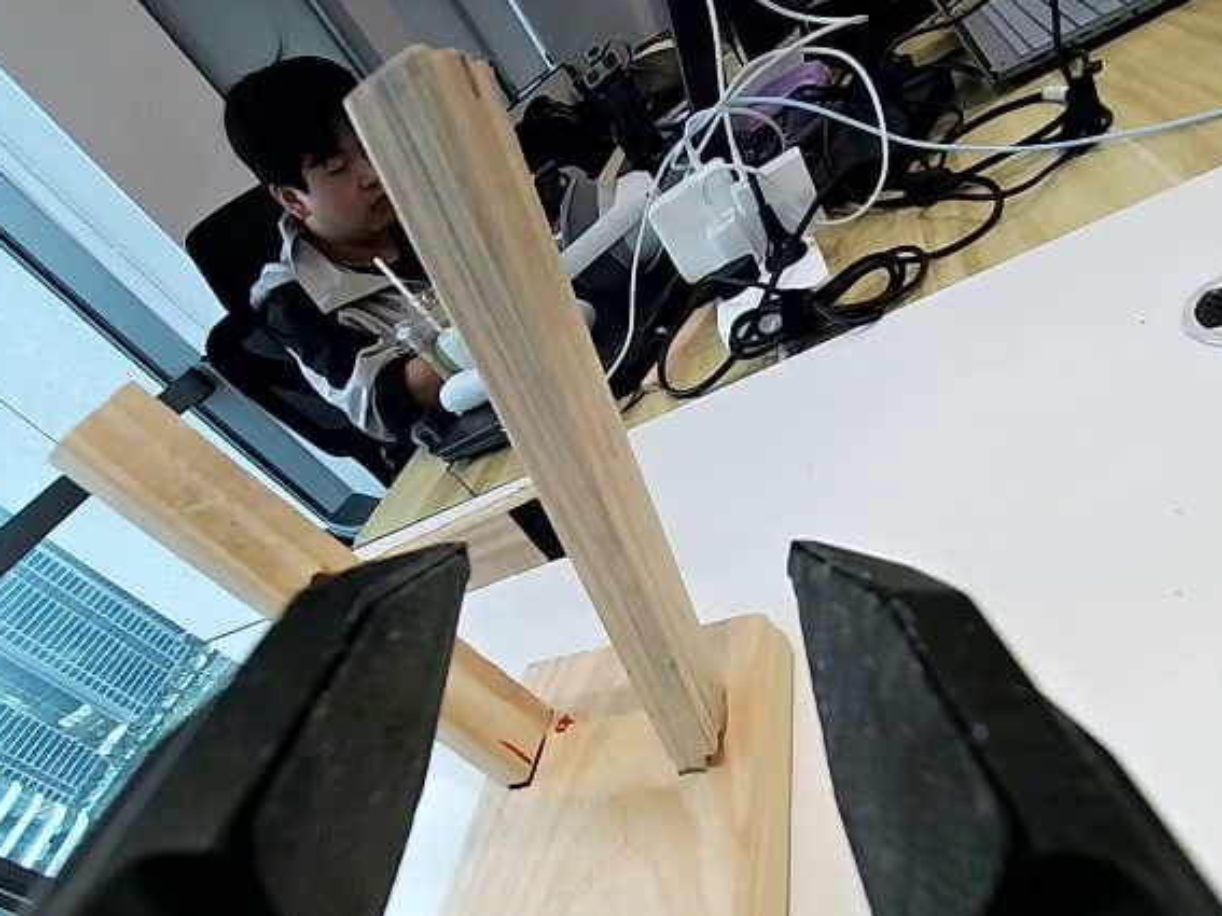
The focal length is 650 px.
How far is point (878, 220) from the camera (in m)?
0.542
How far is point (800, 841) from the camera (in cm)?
21.1
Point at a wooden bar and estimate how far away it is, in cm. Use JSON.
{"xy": [447, 158], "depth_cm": 13.6}
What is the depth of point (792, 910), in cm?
19.8
